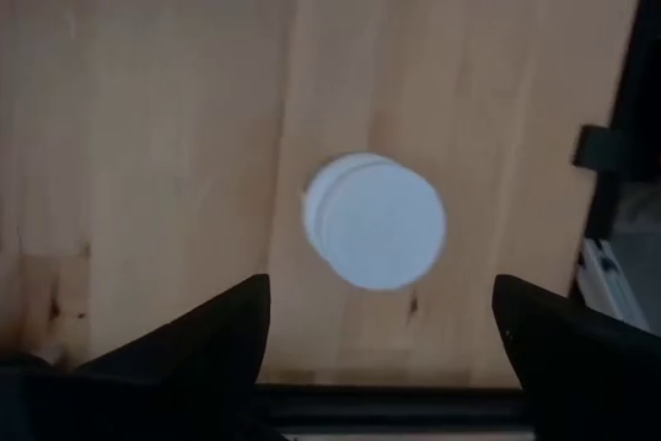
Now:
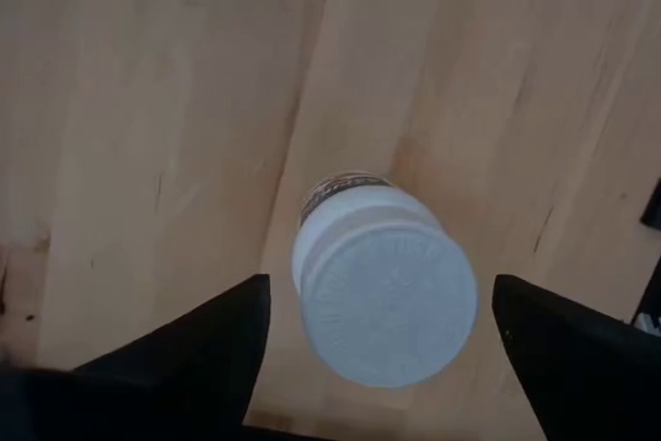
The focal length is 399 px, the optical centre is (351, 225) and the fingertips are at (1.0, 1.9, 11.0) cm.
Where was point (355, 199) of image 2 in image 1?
[345, 163]
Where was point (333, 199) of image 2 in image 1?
[328, 168]
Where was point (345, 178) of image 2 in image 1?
[334, 155]
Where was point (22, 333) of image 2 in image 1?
[76, 330]
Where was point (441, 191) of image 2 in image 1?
[410, 156]
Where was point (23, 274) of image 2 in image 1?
[72, 278]
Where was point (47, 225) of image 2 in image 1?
[87, 233]
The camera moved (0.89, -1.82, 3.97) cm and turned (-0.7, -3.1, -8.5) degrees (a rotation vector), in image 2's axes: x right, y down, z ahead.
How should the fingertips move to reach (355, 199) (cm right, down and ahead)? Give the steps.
Match in image 1: (345, 163)
Lens distortion: small
Corrected for the turn = (345, 163) rotated by (0.7, 3.1, 8.5) degrees = (376, 159)
Disparity in y = 159 - 199 = -40 px
Pixels from centre = 159 - 225 = -66 px
Depth = (focal length × move down - pixels from centre × move ahead) / disparity = (399 × (-1.82) - (-66) × 3.97) / (-40) = (-726.18 - (-262.02)) / (-40) = -464.16 / (-40) = 11.6 cm
Right of the camera = (x - centre x) × depth / focal length = (355 - 351) × 11.6 / 399 = 0.1 cm
Down from the camera = (y - centre y) × depth / focal length = (199 - 225) × 11.6 / 399 = -0.8 cm
From the fingertips = (right, down, depth) - fingertips = (0.1, -0.8, 11.6) - (1.0, 1.9, 11.0) = (-0.9, -2.7, 0.6) cm
Would closing now pinch that exact spot? no
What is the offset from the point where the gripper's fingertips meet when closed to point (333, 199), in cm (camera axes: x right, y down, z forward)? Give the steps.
Match in image 1: (328, 168)
Lens distortion: small
Corrected for the turn = (328, 168) rotated by (0.7, 3.1, 8.5) degrees = (359, 162)
Disparity in y = 162 - 199 = -37 px
Pixels from centre = 162 - 225 = -63 px
Depth = (focal length × move down - pixels from centre × move ahead) / disparity = (399 × (-1.82) - (-63) × 3.97) / (-37) = (-726.18 - (-250.11)) / (-37) = -476.07 / (-37) = 12.9 cm
Right of the camera = (x - centre x) × depth / focal length = (333 - 351) × 12.9 / 399 = -0.6 cm
Down from the camera = (y - centre y) × depth / focal length = (199 - 225) × 12.9 / 399 = -0.8 cm
From the fingertips = (right, down, depth) - fingertips = (-0.6, -0.8, 12.9) - (1.0, 1.9, 11.0) = (-1.6, -2.7, 1.9) cm
Would closing now pinch that exact spot? no
